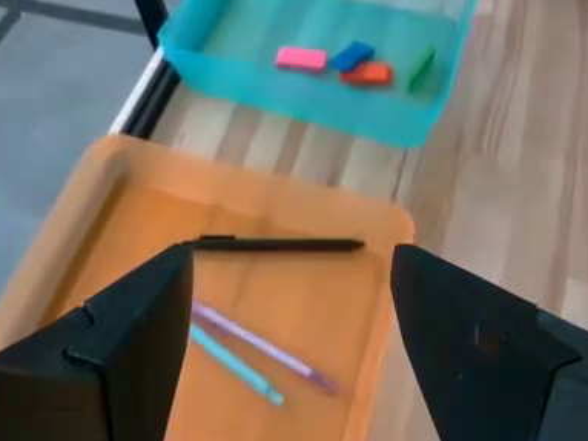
<question>How long is a straight line from the fingertips to the orange bin at pixel <149, 195>?</question>
<answer>Roughly 35.0 centimetres.</answer>
